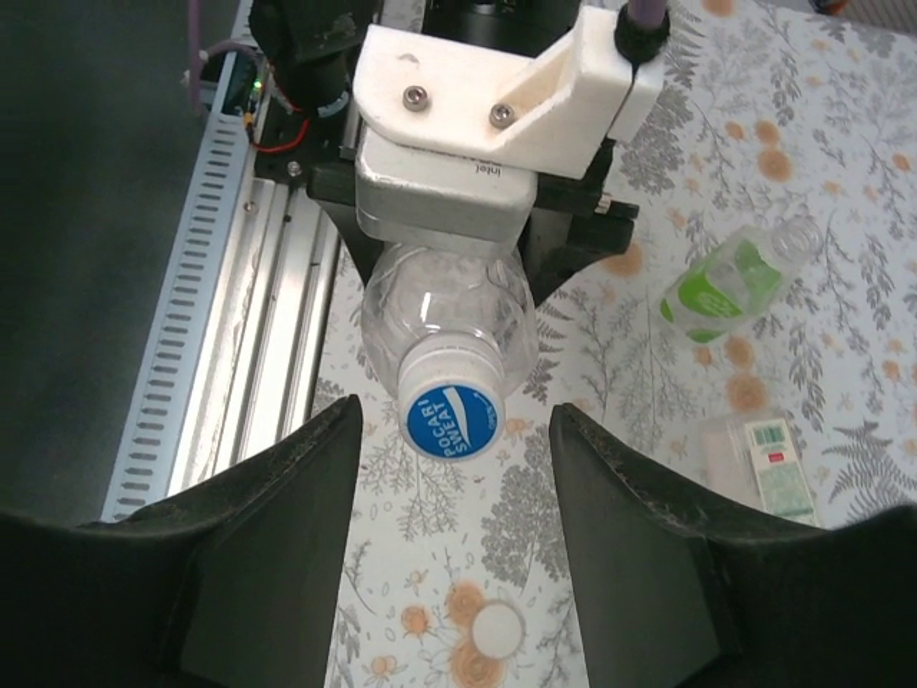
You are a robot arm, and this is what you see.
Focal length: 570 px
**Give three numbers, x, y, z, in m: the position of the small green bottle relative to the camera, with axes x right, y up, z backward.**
(0.206, 0.050, -0.401)

